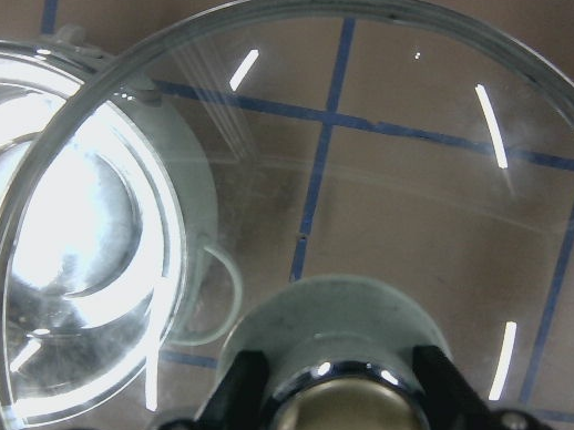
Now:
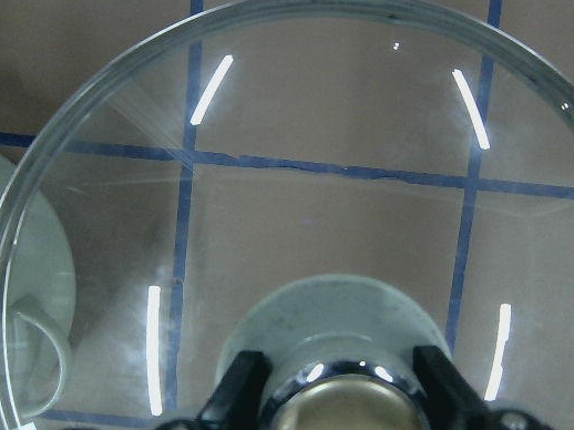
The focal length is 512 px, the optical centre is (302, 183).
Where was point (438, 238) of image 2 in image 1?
[552, 219]
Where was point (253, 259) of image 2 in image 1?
[375, 223]
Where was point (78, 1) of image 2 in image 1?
out of view
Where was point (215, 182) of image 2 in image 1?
[348, 146]
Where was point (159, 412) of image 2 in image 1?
hidden
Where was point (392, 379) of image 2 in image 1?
moved
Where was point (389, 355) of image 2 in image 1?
moved
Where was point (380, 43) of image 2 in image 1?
[524, 27]
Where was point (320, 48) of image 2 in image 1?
hidden
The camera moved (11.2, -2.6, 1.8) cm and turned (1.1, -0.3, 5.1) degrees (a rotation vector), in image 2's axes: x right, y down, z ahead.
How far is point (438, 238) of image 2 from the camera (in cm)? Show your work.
In image 1: (552, 219)
Lens distortion: small
Corrected for the turn = (552, 219) rotated by (-1.1, 0.3, -5.1) degrees = (558, 206)
Shift in x = 558 - 438 = 120 px
Pixels from centre = 558 - 302 = 256 px
Depth = (focal length × move right - pixels from centre × move ahead) / shift = (512 × 11.2 - 256 × 1.8) / 120 = (5734.4 - 460.8) / 120 = 5273.6 / 120 = 43.9 cm
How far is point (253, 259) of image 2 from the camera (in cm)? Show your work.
In image 1: (375, 223)
Lens distortion: small
Corrected for the turn = (375, 223) rotated by (-1.1, 0.3, -5.1) degrees = (382, 226)
Shift in x = 382 - 253 = 129 px
Pixels from centre = 382 - 302 = 80 px
Depth = (focal length × move right - pixels from centre × move ahead) / shift = (512 × 11.2 - 80 × 1.8) / 129 = (5734.4 - 144) / 129 = 5590.4 / 129 = 43.3 cm
